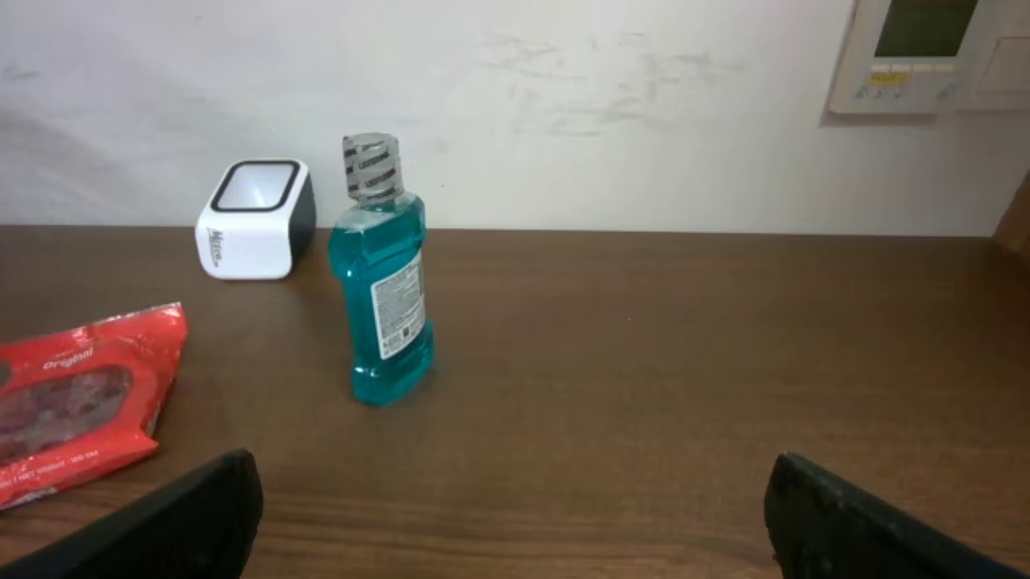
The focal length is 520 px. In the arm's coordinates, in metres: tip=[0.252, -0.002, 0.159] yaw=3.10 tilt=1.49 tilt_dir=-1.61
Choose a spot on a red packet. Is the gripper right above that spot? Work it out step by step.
Red packet: at (87, 377)
Going straight down, the gripper lands: below the image
Gap right in the image ≈ -0.308 m
Gap up in the image ≈ 0.224 m
Image right, in the arm's axes = (cos(yaw), sin(yaw)) = (cos(3.10), sin(3.10)) = (-0.999, 0.042)
Image up, in the arm's axes = (-sin(yaw), cos(yaw)) = (-0.042, -0.999)
Move = gap right × image right + gap up × image up = -0.308 × (-0.999, 0.042) + 0.224 × (-0.042, -0.999) = (0.298, -0.237) m
New position = tip + move = (0.252, -0.002) + (0.298, -0.237) = (0.550, -0.239) m
Distance to move = √(0.298² + (-0.237)²) = 0.381 m
Lined up (within 0.02 m)? 0.381 ≥ 0.02, so no
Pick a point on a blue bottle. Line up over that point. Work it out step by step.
Blue bottle: at (377, 240)
Going straight down, the gripper lands: below the image
Gap right in the image ≈ -0.080 m
Gap up in the image ≈ 0.211 m
Image right, in the arm's axes = (cos(yaw), sin(yaw)) = (cos(3.10), sin(3.10)) = (-0.999, 0.042)
Image up, in the arm's axes = (-sin(yaw), cos(yaw)) = (-0.042, -0.999)
Move = gap right × image right + gap up × image up = -0.080 × (-0.999, 0.042) + 0.211 × (-0.042, -0.999) = (0.071, -0.214) m
New position = tip + move = (0.252, -0.002) + (0.071, -0.214) = (0.323, -0.216) m
Distance to move = √(0.071² + (-0.214)²) = 0.225 m
Already lined up (within 0.02 m)? 0.225 ≥ 0.02, so no
